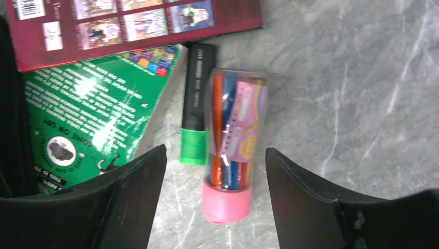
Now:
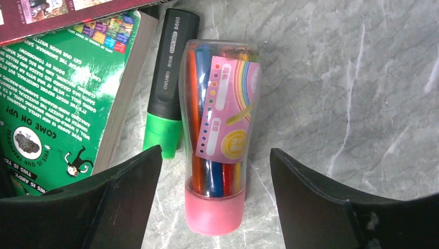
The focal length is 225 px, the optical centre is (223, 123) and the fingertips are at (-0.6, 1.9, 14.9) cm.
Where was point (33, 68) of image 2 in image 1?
[78, 85]
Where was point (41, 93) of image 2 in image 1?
[82, 107]
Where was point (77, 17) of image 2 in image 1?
[130, 46]
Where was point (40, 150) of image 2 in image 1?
[73, 157]
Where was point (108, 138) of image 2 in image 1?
[141, 147]
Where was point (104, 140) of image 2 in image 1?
[138, 148]
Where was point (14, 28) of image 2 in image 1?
[71, 52]
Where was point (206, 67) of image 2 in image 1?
[230, 89]
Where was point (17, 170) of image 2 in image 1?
[46, 177]
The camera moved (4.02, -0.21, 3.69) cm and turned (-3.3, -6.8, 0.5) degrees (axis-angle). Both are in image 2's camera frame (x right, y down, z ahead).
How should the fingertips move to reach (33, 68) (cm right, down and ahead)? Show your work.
Match in image 1: (78, 85)
Lens distortion: small
With the camera's turn undone = (78, 85) rotated by (3.3, 6.8, -0.5) degrees = (112, 76)
Disparity in x = 112 - 33 = 79 px
Pixels from centre = 112 - 223 = -111 px
Depth = (focal length * move right - pixels from centre * move ahead) / disparity = (225 * 4.02 - (-111) * 3.69) / 79 = (904.5 - (-409.59)) / 79 = 1314.09 / 79 = 16.6 cm
Right of the camera: about -14.2 cm
Down from the camera: about -4.1 cm
From the fingertips = (right, down, depth) - fingertips = (-14.2, -4.1, 16.6) - (-0.6, 1.9, 14.9) = (-13.6, -6.0, 1.7) cm
Between the fingers? no
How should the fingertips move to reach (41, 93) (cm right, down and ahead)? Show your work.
Match in image 1: (82, 107)
Lens distortion: small
With the camera's turn undone = (82, 107) rotated by (3.3, 6.8, -0.5) degrees = (116, 96)
Disparity in x = 116 - 41 = 75 px
Pixels from centre = 116 - 223 = -107 px
Depth = (focal length * move right - pixels from centre * move ahead) / disparity = (225 * 4.02 - (-107) * 3.69) / 75 = (904.5 - (-394.83)) / 75 = 1299.33 / 75 = 17.3 cm
Right of the camera: about -14.2 cm
Down from the camera: about -2.3 cm
From the fingertips = (right, down, depth) - fingertips = (-14.2, -2.3, 17.3) - (-0.6, 1.9, 14.9) = (-13.6, -4.2, 2.4) cm
Between the fingers? no
